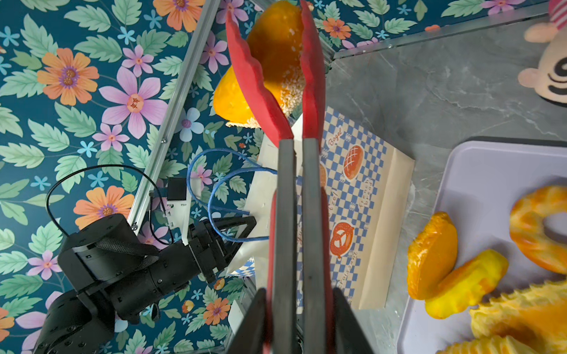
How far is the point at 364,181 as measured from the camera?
39.0 cm

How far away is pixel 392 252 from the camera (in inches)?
17.80

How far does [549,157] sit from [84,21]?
2.786 feet

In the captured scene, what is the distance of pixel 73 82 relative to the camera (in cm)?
51.0

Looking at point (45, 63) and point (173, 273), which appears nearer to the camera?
point (173, 273)

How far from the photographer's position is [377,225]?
427 mm

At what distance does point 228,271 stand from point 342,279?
0.184 m

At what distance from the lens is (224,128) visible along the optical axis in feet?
2.280

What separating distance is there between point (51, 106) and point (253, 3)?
523mm

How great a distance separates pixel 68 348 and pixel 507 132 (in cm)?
64.3

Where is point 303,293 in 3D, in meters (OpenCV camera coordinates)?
(0.007, 0.034, 0.074)

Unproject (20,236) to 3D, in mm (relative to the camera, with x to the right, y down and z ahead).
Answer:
(-543, 113, 530)

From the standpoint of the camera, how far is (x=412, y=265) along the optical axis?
37.0cm

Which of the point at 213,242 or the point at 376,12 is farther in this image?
the point at 376,12

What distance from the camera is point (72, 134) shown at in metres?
0.530

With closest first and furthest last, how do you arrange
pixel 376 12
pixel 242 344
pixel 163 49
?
pixel 242 344, pixel 376 12, pixel 163 49

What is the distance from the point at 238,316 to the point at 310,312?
2.451 ft

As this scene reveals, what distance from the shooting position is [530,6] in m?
0.369

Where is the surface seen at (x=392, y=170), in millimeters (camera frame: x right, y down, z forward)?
(205, -12, 428)

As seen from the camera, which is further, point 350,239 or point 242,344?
point 350,239

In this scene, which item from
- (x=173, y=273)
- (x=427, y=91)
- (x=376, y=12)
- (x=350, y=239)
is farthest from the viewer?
(x=376, y=12)

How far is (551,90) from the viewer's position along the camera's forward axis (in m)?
0.275

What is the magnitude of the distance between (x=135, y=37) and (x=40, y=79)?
191 mm
